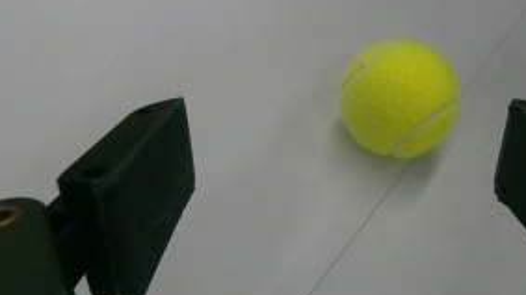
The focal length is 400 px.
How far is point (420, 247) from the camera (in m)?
0.222
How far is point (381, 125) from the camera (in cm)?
20.9
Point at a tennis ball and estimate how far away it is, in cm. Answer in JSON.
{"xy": [396, 99], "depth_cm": 20.3}
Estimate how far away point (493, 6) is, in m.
0.364
